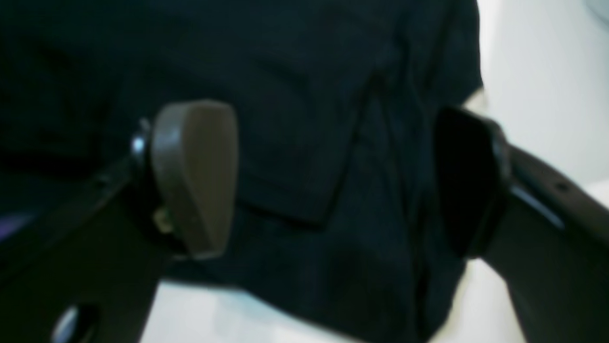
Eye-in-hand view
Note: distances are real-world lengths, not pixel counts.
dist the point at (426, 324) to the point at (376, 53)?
approx 0.170 m
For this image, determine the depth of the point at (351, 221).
About 0.211 m.
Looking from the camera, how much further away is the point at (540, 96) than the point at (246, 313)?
Close to 0.045 m.
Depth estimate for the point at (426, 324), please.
Roughly 0.208 m from the viewpoint.
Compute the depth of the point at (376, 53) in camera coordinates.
Close to 0.230 m.
